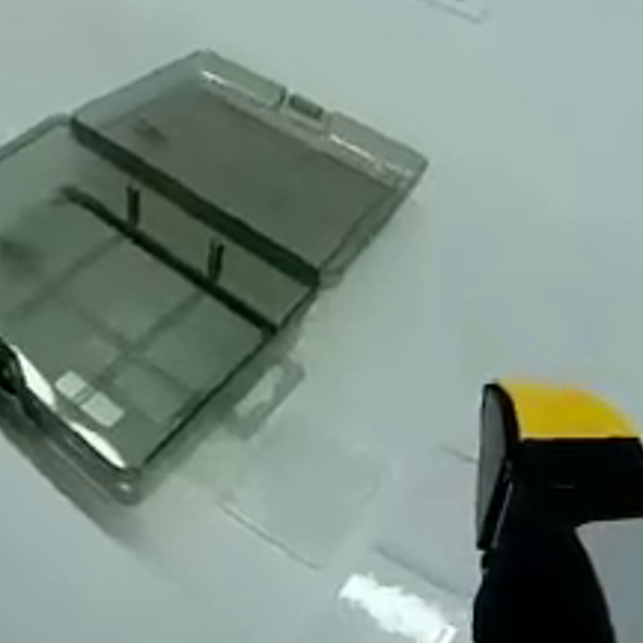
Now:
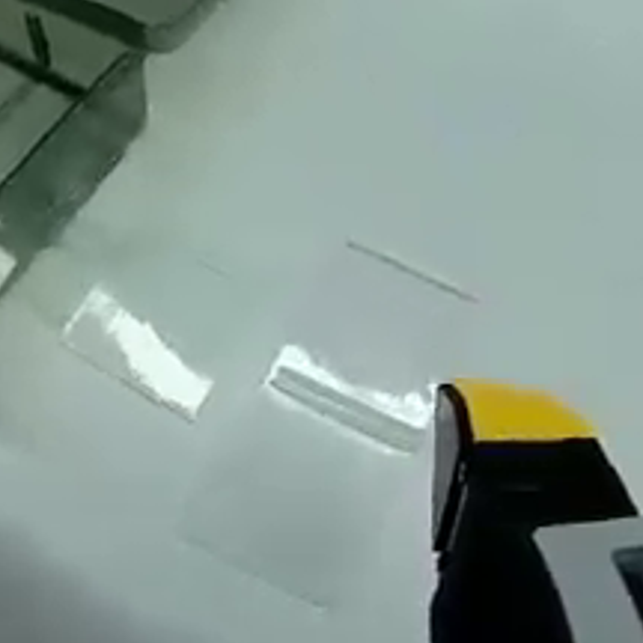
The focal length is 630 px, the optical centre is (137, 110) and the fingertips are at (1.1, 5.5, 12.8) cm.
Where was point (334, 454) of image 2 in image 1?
[420, 601]
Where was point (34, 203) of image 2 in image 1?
[224, 403]
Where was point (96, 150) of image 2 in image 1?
[271, 366]
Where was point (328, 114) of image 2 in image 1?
[438, 343]
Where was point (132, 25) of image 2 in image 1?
[308, 269]
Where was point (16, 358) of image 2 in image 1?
[181, 514]
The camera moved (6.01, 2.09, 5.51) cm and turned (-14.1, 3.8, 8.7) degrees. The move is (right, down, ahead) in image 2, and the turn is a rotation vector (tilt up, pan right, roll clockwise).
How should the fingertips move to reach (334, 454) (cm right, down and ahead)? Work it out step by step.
Same point in image 1: (420, 601)
Lens distortion: too large to triangulate
Depth ≈ 15.6 cm
Right of the camera ≈ 5.7 cm
Down from the camera ≈ 10.0 cm
Offset = (right, down, depth) − fingertips = (5.7, 10.0, 15.6) − (1.1, 5.5, 12.8) = (4.6, 4.5, 2.8) cm
Between the fingers? no
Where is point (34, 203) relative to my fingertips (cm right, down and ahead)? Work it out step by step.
Same point in image 1: (224, 403)
Lens distortion: too large to triangulate
Depth ≈ 18.4 cm
Right of the camera = (x − centre x) × depth ÷ focal length = (34 − 137) × 18.4 ÷ 630 = -3.0 cm
Down from the camera = (y − centre y) × depth ÷ focal length = (203 − 110) × 18.4 ÷ 630 = 2.7 cm
Offset = (right, down, depth) − fingertips = (-3.0, 2.7, 18.4) − (1.1, 5.5, 12.8) = (-4.1, -2.8, 5.6) cm
Between the fingers? no
